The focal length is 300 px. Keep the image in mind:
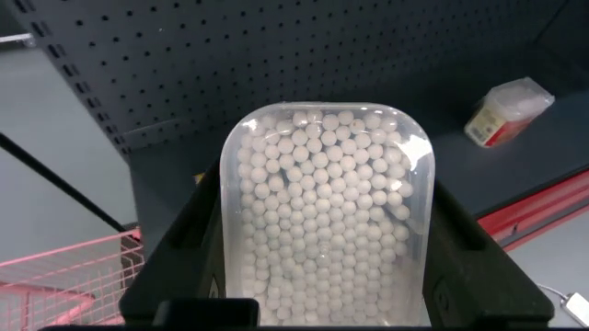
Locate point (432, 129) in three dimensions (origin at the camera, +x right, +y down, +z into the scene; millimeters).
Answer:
(234, -65, 500)

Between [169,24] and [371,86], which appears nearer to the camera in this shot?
[169,24]

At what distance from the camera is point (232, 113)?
481 mm

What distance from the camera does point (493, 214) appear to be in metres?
0.412

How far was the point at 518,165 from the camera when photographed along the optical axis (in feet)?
1.523

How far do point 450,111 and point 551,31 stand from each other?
37.6 centimetres

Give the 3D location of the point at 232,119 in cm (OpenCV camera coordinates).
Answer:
(-9.9, -7.9, 49.5)

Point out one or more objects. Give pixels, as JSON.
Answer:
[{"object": "clear cotton swab box", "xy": [327, 185]}]

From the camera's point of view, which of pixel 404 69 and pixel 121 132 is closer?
pixel 121 132

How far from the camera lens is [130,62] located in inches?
14.14

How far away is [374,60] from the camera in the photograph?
0.516m

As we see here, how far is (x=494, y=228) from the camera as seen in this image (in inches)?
16.02

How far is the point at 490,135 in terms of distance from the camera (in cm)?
47.0

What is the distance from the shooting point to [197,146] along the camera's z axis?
469 mm

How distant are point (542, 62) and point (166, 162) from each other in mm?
776

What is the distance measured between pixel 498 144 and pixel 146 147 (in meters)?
0.566

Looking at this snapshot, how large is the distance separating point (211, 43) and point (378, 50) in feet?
0.913

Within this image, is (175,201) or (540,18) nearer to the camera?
(175,201)
